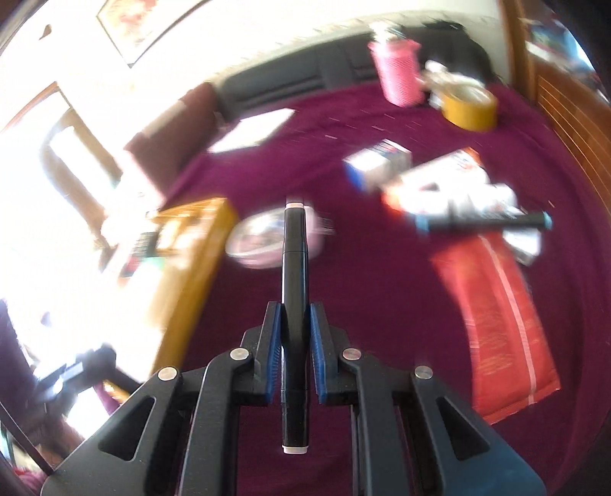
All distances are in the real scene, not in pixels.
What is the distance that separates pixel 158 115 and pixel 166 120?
0.08m

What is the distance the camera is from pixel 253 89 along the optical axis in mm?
1303

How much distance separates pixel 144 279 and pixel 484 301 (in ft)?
1.32

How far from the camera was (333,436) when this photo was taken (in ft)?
0.47

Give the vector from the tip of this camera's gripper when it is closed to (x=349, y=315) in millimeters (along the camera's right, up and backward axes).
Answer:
(50, -22, -76)

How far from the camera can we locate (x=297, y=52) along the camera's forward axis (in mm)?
1096

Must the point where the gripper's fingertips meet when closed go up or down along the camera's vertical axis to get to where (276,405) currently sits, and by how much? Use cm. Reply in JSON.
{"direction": "down", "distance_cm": 10.1}

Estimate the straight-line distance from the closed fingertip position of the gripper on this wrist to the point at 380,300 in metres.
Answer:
0.11

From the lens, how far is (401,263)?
0.696ft

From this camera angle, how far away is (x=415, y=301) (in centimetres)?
18.6

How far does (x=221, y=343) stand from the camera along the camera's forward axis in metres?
0.24

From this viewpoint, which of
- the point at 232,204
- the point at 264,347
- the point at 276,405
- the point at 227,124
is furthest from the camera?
the point at 227,124

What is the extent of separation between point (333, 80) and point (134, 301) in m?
1.41

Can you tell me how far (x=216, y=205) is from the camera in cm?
33.6

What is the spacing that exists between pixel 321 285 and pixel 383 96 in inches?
18.96

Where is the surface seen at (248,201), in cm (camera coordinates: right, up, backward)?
(-7.3, 8.1, -37.4)

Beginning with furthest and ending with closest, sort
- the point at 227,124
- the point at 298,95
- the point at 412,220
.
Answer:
the point at 227,124 > the point at 298,95 > the point at 412,220

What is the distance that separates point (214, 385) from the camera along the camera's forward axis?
0.06m

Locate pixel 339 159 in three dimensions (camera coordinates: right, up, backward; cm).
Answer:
(7.3, 14.5, -34.8)

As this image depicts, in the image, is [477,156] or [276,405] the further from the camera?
[477,156]

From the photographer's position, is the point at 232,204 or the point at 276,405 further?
the point at 232,204

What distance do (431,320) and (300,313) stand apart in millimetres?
131

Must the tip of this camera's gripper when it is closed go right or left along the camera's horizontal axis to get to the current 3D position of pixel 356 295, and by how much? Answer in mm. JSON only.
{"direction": "right", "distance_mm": 57}

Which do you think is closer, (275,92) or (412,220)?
(412,220)

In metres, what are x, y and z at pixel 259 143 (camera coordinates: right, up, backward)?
(-0.079, 0.250, -0.502)

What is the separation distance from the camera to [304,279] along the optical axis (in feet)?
0.40

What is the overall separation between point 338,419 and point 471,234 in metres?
0.21
